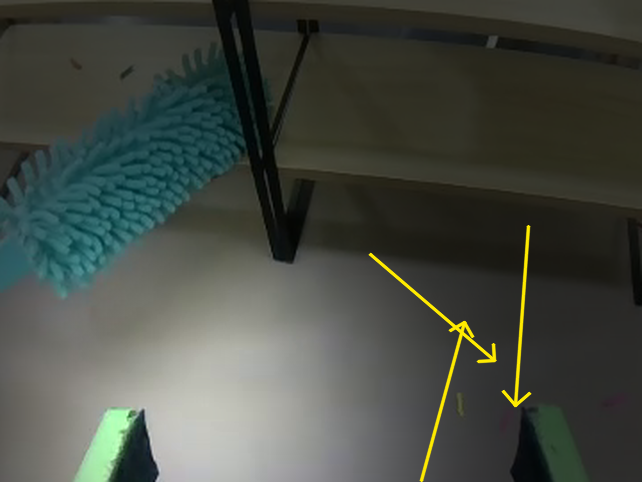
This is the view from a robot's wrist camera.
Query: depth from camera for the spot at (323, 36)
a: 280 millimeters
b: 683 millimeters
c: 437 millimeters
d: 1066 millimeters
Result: b
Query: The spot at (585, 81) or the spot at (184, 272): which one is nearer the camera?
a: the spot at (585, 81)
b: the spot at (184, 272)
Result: a
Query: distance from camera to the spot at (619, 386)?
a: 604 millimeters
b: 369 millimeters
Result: a
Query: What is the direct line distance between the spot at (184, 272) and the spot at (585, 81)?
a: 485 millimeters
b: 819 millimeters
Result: a
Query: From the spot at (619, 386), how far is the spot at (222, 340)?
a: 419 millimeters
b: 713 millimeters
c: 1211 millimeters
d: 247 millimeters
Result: a
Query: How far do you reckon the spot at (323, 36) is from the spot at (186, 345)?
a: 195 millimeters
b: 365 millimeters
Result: b
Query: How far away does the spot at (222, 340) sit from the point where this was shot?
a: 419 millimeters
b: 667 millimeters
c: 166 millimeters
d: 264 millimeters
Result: b
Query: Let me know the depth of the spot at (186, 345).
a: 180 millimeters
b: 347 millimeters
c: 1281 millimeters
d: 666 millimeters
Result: d
